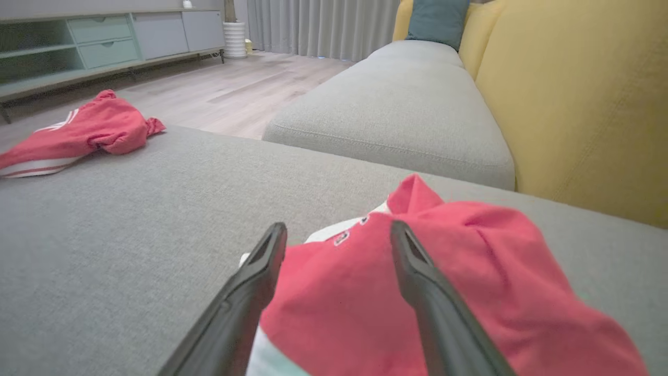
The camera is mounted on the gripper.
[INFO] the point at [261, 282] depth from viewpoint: 8.2 cm
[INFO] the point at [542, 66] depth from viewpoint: 54.2 cm
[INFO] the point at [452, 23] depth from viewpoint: 209.1 cm
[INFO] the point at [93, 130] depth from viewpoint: 34.2 cm
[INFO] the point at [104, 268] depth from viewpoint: 19.5 cm
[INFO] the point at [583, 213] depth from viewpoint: 30.4 cm
